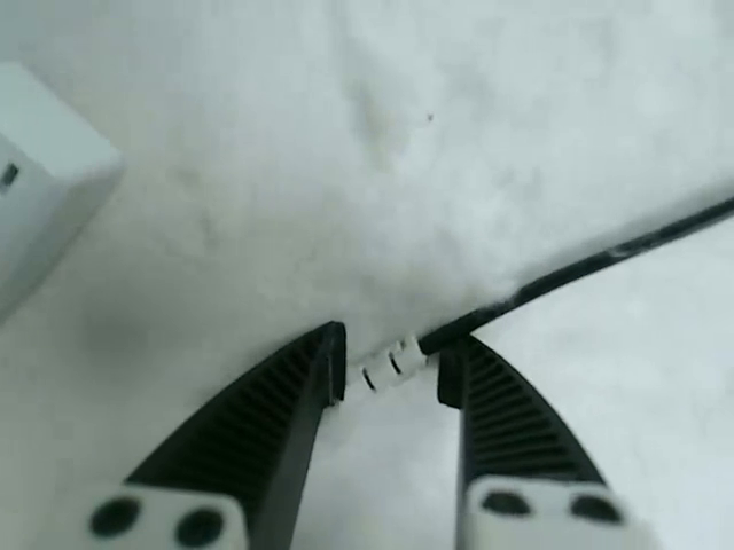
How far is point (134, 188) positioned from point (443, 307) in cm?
8.5

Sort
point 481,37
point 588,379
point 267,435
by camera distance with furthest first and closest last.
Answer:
point 588,379, point 481,37, point 267,435

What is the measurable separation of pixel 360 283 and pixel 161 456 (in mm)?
65

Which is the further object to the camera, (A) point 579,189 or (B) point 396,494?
(B) point 396,494

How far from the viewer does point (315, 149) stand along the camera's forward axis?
12.3cm

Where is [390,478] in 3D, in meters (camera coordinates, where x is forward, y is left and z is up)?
(0.159, -0.009, -0.064)

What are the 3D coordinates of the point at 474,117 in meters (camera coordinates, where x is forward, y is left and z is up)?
(0.122, -0.027, 0.035)

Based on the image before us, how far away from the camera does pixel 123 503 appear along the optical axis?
2.93 inches

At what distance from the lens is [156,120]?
0.124 meters

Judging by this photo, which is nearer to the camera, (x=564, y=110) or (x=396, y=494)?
(x=564, y=110)

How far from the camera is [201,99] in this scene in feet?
0.396

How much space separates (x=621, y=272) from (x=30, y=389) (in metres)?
0.171

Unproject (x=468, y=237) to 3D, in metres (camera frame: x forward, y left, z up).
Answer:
(0.132, -0.027, 0.008)

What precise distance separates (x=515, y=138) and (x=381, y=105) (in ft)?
0.107

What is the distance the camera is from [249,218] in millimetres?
131

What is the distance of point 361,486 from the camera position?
0.160 m

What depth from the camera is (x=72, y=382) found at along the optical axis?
155 millimetres

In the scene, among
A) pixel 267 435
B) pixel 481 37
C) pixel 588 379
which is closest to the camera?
pixel 267 435

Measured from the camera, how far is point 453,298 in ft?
0.452

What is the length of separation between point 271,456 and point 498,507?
37 mm

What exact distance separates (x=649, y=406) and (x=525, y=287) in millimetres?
52

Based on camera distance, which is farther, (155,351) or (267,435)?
(155,351)

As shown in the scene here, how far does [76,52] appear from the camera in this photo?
0.119 meters
